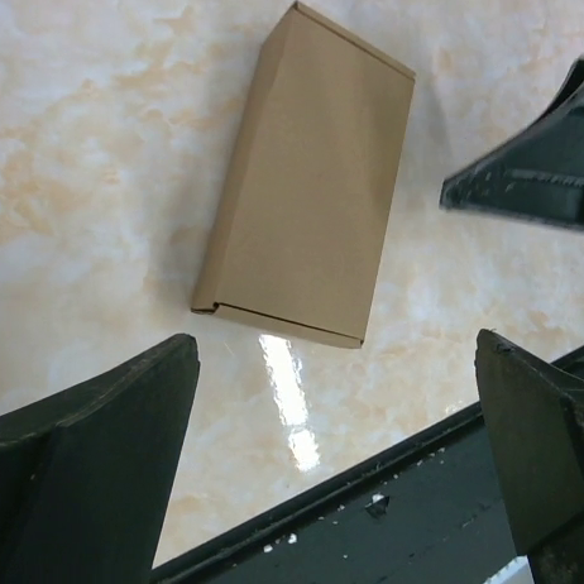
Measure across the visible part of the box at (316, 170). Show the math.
Real size ≈ 18.2 cm
Opposite edges: (274, 331), (353, 34)
Apparent size = √((353 - 274)² + (331 - 34)²) = 307 px
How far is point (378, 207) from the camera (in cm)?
29.9
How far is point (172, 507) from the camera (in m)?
0.280
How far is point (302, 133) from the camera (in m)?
0.276
